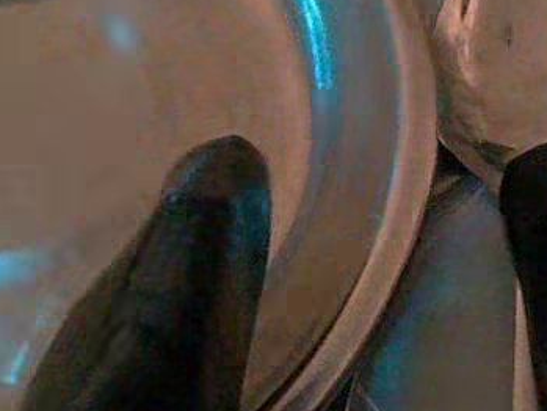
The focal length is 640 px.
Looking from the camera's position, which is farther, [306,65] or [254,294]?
[306,65]

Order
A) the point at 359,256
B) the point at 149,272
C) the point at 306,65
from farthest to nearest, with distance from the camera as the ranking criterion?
the point at 306,65 → the point at 359,256 → the point at 149,272

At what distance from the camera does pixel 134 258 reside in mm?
73

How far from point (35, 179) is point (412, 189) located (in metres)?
0.079

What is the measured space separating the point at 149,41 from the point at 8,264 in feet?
0.187

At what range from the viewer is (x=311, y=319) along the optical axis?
9.9cm

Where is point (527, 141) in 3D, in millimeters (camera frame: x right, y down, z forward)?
(52, -13, 126)

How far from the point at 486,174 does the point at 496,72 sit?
0.072 ft

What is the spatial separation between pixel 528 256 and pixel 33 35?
121 millimetres

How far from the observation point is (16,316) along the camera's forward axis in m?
0.124

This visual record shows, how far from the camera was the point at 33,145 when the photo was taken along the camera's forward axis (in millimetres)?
139

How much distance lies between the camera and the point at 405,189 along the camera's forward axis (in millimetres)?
102

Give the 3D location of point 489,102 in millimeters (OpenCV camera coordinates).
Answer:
(45, -21, 126)

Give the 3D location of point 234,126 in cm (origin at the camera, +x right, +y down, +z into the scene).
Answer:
(-0.9, -1.8, 14.0)

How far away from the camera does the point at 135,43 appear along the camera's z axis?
14.8 cm

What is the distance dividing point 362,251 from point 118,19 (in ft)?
0.288

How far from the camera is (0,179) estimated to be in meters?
0.136

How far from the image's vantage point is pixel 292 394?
0.089 metres

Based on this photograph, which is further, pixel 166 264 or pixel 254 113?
pixel 254 113

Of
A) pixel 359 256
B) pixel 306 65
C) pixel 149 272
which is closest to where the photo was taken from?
pixel 149 272

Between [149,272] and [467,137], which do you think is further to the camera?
[467,137]

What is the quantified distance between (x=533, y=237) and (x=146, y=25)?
10.4cm

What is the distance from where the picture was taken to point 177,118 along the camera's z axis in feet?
0.463
